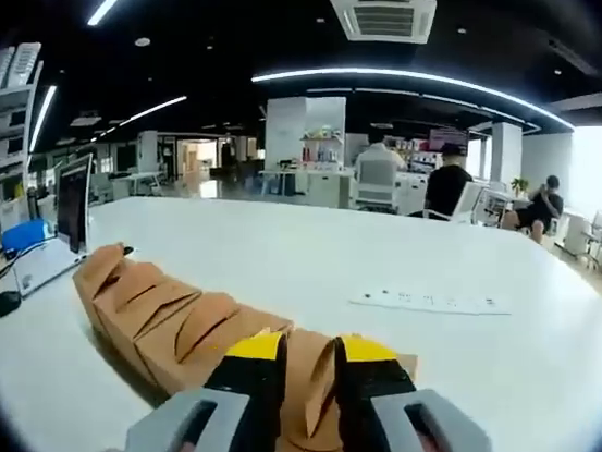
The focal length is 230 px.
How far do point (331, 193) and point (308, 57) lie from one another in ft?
7.255

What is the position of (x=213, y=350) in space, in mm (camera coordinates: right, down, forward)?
(-60, 84, 131)

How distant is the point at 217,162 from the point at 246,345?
17.956 feet

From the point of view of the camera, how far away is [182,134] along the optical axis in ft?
15.368

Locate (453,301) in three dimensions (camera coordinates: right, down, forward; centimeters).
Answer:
(25.0, 12.4, 30.3)

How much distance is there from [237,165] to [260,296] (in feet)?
16.756

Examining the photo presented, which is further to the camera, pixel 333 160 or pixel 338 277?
pixel 333 160

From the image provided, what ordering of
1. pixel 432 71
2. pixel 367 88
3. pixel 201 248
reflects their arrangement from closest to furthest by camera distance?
pixel 201 248 < pixel 432 71 < pixel 367 88

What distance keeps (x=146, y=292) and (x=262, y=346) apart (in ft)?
0.536

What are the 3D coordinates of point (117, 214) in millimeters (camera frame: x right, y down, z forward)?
(-852, -57, 811)

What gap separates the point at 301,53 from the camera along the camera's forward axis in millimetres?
2761

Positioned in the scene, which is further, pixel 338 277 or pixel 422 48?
pixel 422 48

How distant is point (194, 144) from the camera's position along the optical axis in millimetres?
4794

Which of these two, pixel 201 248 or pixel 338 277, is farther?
pixel 201 248

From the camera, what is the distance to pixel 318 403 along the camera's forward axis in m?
0.098

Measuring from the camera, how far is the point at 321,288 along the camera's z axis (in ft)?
1.195

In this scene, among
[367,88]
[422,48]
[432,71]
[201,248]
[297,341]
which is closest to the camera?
[297,341]

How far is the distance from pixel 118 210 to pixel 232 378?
1.211m

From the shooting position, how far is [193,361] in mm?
121

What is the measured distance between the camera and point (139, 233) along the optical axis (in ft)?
1.920

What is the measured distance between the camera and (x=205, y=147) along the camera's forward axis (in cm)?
485.5

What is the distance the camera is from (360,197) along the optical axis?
100.81 inches

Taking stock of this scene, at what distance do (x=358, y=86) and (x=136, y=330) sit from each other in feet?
16.701
